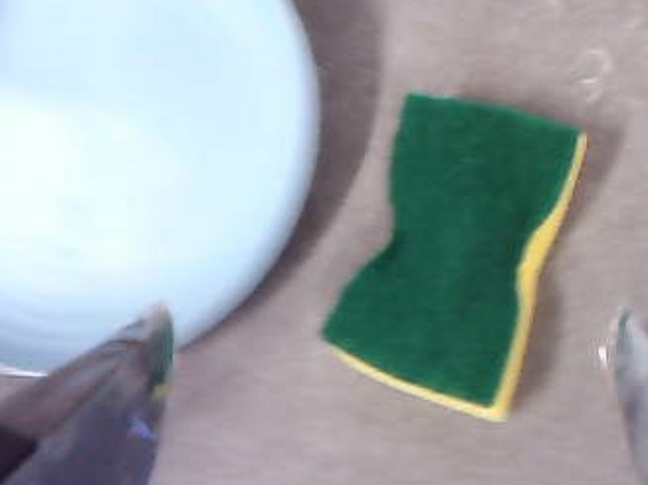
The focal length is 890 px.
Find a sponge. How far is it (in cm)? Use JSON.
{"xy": [460, 250], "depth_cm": 30.5}
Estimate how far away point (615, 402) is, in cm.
30.3
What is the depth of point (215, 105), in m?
0.397
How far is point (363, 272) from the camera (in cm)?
32.1
